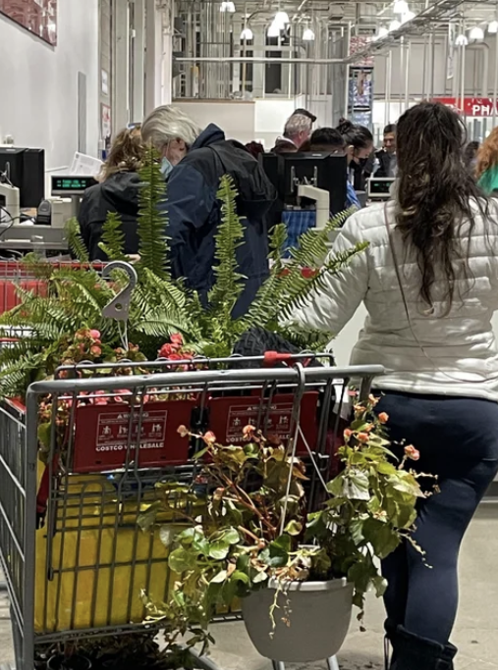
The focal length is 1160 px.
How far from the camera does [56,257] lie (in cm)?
464

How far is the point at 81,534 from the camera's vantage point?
2.20 meters

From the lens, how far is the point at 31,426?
6.76ft

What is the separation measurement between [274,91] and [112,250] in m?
26.0

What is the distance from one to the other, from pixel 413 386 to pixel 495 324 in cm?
220

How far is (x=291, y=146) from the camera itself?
30.6 feet

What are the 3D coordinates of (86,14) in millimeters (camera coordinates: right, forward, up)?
(-1437, 10289, 2848)

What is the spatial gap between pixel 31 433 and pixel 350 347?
3.03 metres

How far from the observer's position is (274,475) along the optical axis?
7.08 ft

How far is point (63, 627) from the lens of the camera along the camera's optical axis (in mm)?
2240

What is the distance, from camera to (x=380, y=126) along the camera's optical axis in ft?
95.7

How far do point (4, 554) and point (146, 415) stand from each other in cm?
60

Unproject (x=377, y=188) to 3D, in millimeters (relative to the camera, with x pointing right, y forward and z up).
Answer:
(783, 7076, 891)

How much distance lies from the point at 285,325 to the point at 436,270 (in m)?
0.49

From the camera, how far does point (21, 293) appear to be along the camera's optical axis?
243 centimetres

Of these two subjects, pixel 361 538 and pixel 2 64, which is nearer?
pixel 361 538

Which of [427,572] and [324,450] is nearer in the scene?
[324,450]

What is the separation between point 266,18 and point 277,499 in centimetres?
2734

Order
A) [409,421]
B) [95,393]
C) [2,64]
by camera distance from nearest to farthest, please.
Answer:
[95,393]
[409,421]
[2,64]

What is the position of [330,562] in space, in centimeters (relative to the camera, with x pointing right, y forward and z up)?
(15, 218, -43)

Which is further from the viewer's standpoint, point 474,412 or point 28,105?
point 28,105

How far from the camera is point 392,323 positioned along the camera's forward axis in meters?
2.83

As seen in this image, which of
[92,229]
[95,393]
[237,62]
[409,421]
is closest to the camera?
[95,393]
